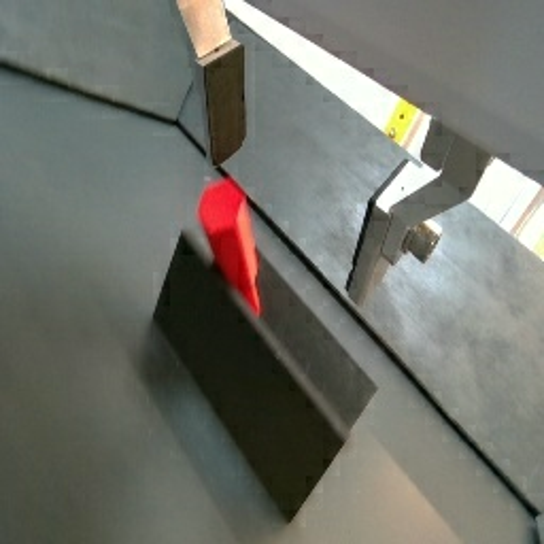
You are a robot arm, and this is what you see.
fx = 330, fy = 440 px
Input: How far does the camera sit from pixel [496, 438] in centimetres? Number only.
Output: 31.9
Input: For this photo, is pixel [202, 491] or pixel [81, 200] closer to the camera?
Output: pixel [202, 491]
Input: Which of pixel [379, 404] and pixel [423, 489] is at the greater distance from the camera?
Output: pixel [379, 404]
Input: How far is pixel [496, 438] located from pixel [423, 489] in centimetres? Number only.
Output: 13.7
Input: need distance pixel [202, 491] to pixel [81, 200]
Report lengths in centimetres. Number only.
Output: 18.6
